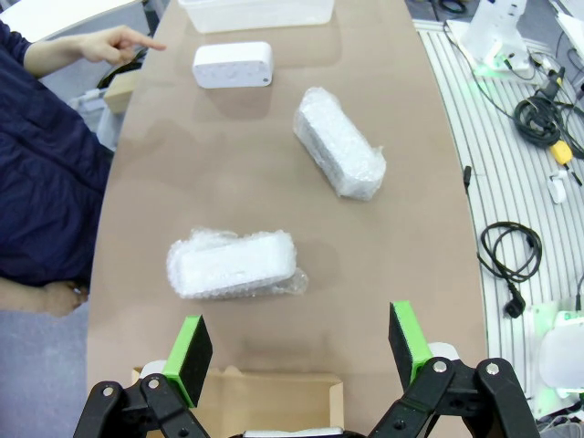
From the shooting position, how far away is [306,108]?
0.453 metres

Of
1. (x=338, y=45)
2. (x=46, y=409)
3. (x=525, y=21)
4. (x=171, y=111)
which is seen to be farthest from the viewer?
(x=525, y=21)

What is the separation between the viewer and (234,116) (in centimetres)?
54.6

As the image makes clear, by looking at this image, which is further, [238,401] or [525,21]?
[525,21]

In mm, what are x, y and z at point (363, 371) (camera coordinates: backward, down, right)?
(-404, 195, 91)

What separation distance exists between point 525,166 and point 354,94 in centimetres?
45.4

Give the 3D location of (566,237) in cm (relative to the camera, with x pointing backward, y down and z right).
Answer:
(-57.7, 3.1, 62.0)

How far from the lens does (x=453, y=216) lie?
0.468 metres

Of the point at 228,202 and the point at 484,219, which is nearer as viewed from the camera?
the point at 228,202

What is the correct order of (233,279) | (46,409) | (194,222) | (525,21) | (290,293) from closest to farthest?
(233,279)
(290,293)
(194,222)
(46,409)
(525,21)

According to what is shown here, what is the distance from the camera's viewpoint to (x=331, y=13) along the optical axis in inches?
24.94

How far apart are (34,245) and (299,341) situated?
49.6 cm

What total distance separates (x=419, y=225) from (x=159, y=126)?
47.1 cm

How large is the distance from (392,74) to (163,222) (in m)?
0.484

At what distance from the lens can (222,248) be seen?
1.253 ft

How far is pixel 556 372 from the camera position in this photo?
44.3cm

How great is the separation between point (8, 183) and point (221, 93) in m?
0.410

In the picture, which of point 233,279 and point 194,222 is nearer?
point 233,279

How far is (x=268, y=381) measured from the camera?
0.404 meters

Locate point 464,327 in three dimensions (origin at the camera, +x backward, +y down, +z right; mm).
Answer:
(-414, 146, 240)

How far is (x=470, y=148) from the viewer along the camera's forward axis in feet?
2.159

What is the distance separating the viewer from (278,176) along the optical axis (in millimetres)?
503

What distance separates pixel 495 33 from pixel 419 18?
1557 millimetres
